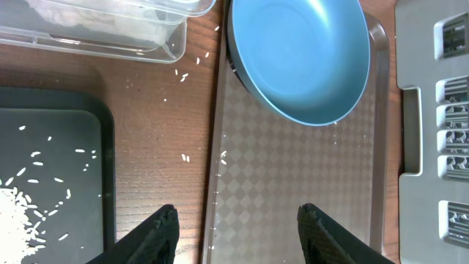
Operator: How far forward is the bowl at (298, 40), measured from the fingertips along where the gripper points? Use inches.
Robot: 10.4 inches more.
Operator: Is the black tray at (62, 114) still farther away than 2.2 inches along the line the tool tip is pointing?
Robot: Yes.
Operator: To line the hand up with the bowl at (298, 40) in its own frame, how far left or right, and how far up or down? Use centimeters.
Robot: Shift 8.2 centimeters right and 4.3 centimeters up.
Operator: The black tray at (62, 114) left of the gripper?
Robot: Yes.
